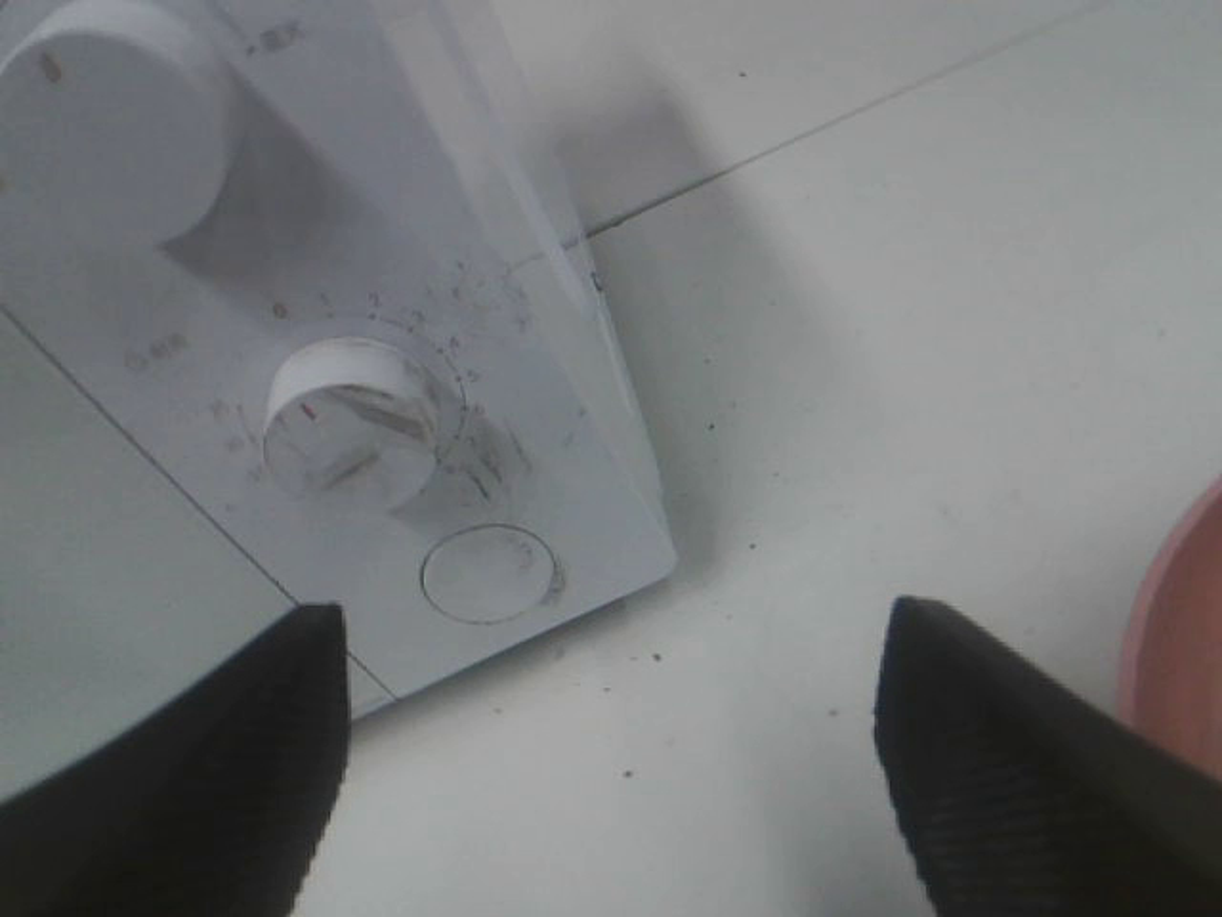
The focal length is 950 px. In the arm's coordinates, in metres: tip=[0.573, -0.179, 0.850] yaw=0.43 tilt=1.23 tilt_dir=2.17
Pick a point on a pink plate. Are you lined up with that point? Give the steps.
Pink plate: pixel (1182, 633)
Where the gripper would land if it went straight down: below the image
Gap right in the image ~ 0.081 m
Gap up in the image ~ 0.043 m
Image right, in the arm's axes = (cos(yaw), sin(yaw)) = (cos(0.43), sin(0.43)) = (0.909, 0.417)
Image up, in the arm's axes = (-sin(yaw), cos(yaw)) = (-0.417, 0.909)
Move = gap right * image right + gap up * image up = 0.081 * (0.909, 0.417) + 0.043 * (-0.417, 0.909) = (0.056, 0.073) m
Goal = tip + move = (0.573, -0.179) + (0.056, 0.073) = (0.629, -0.106) m
Distance to move = sqrt(0.056**2 + 0.073**2) = 0.092 m
Lined up (within 0.02 m)? 0.092 >= 0.02, so no
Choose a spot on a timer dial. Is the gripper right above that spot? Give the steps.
Timer dial: pixel (354, 423)
Where the gripper would land if it went straight down: below the image
Gap right in the image ~ -0.061 m
Gap up in the image ~ 0.081 m
Image right, in the arm's axes = (cos(yaw), sin(yaw)) = (cos(0.43), sin(0.43)) = (0.909, 0.417)
Image up, in the arm's axes = (-sin(yaw), cos(yaw)) = (-0.417, 0.909)
Move = gap right * image right + gap up * image up = -0.061 * (0.909, 0.417) + 0.081 * (-0.417, 0.909) = (-0.089, 0.048) m
Goal = tip + move = (0.573, -0.179) + (-0.089, 0.048) = (0.484, -0.131) m
Distance to move = sqrt((-0.089)**2 + 0.048**2) = 0.101 m
Lined up (within 0.02 m)? 0.101 >= 0.02, so no
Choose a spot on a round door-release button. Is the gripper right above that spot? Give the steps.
Round door-release button: pixel (491, 570)
Where the gripper would land if it went straight down: below the image
Gap right in the image ~ -0.068 m
Gap up in the image ~ 0.093 m
Image right, in the arm's axes = (cos(yaw), sin(yaw)) = (cos(0.43), sin(0.43)) = (0.909, 0.417)
Image up, in the arm's axes = (-sin(yaw), cos(yaw)) = (-0.417, 0.909)
Move = gap right * image right + gap up * image up = -0.068 * (0.909, 0.417) + 0.093 * (-0.417, 0.909) = (-0.101, 0.056) m
Goal = tip + move = (0.573, -0.179) + (-0.101, 0.056) = (0.472, -0.123) m
Distance to move = sqrt((-0.101)**2 + 0.056**2) = 0.115 m
Lined up (within 0.02 m)? 0.115 >= 0.02, so no
